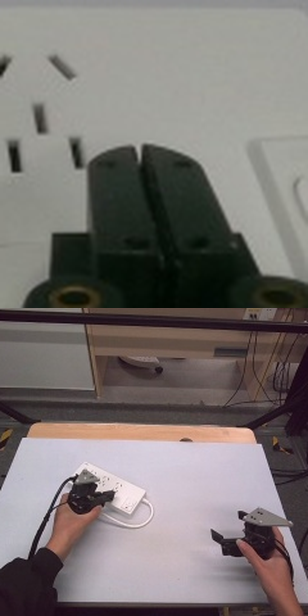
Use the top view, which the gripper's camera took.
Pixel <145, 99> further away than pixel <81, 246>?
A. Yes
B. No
A.
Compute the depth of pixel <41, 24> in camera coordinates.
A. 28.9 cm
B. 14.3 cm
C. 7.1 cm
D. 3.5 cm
B.
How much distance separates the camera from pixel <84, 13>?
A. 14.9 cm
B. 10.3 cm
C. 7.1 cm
A.
